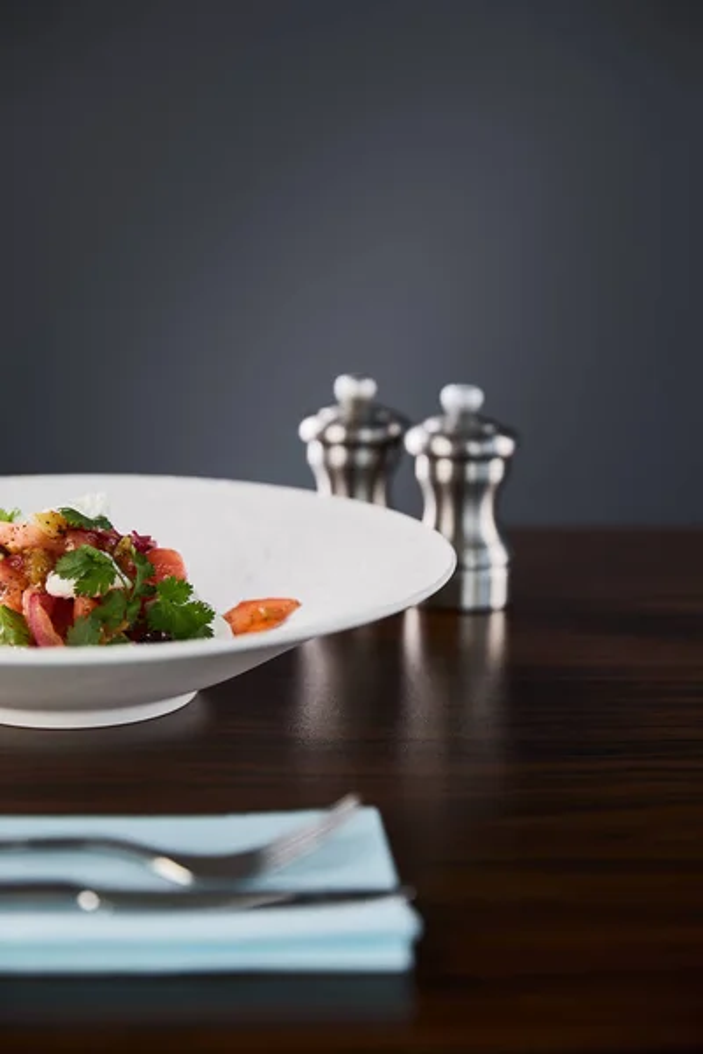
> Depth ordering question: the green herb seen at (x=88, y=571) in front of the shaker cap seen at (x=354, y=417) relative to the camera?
yes
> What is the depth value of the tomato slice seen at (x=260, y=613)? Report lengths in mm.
1030mm
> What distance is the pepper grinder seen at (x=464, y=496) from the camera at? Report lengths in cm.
113.5cm
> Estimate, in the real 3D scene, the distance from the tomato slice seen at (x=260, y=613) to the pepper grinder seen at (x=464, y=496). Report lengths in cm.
14.8cm
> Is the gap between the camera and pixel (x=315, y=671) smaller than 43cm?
no
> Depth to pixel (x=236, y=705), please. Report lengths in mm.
970mm
